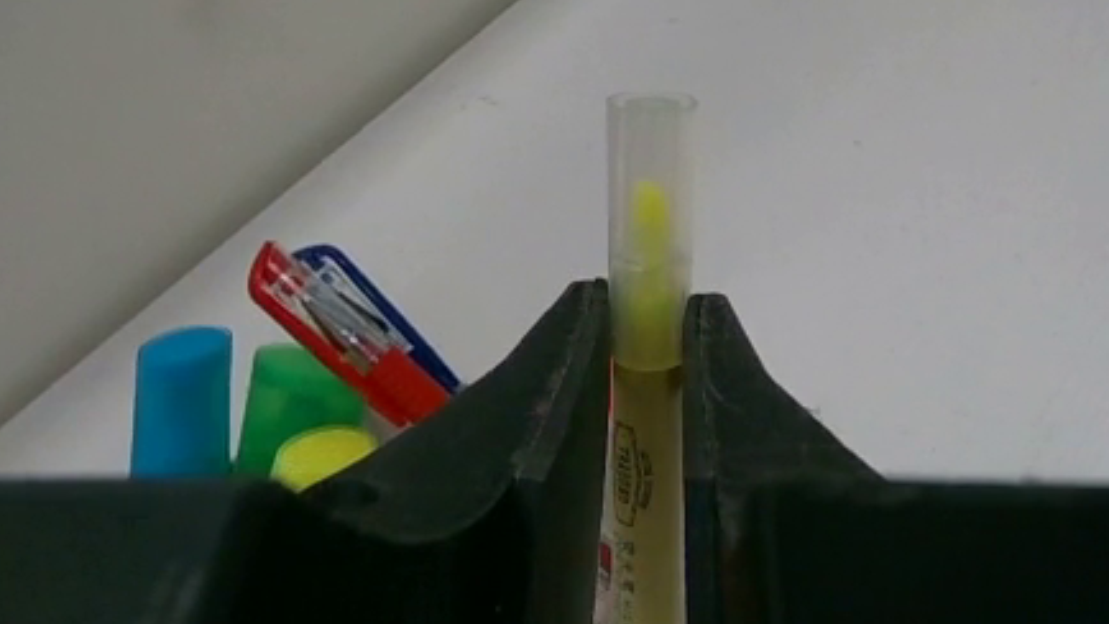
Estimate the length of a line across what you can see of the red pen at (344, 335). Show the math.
Real span ≈ 1.4 cm
Endpoints: (323, 360), (367, 310)
Span in pixels = sqrt((367 - 323)^2 + (360 - 310)^2) = 67 px
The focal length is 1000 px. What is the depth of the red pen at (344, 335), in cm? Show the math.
Depth = focal length * real span / span in pixels = 1000 * 1.4 / 67 = 20.9 cm
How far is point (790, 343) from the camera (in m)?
0.354
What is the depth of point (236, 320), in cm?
40.2
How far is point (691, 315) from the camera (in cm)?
13.0
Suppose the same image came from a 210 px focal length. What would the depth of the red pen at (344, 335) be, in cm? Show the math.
Depth = focal length * real span / span in pixels = 210 * 1.4 / 67 = 4.4 cm
